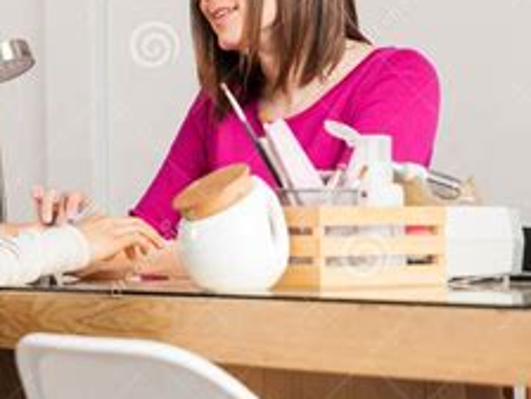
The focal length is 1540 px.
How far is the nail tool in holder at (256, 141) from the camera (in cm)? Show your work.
Edges: (222, 82), (288, 191)
Actual size ≈ 14.5 cm
Size in pixels = √((288 - 222)² + (191 - 82)²) = 127 px
Depth = focal length · actual size / size in pixels = 1540 · 14.5 / 127 = 175.8 cm
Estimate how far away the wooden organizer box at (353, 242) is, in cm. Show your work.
Edges: (289, 248), (446, 248)
Actual size ≈ 16.3 cm
Size in pixels = 446 - 289 = 157 px
Depth = focal length · actual size / size in pixels = 1540 · 16.3 / 157 = 159.9 cm
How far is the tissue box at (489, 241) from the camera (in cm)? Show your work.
Edges: (445, 241), (524, 241)
Actual size ≈ 9.0 cm
Size in pixels = 524 - 445 = 79 px
Depth = focal length · actual size / size in pixels = 1540 · 9.0 / 79 = 175.4 cm
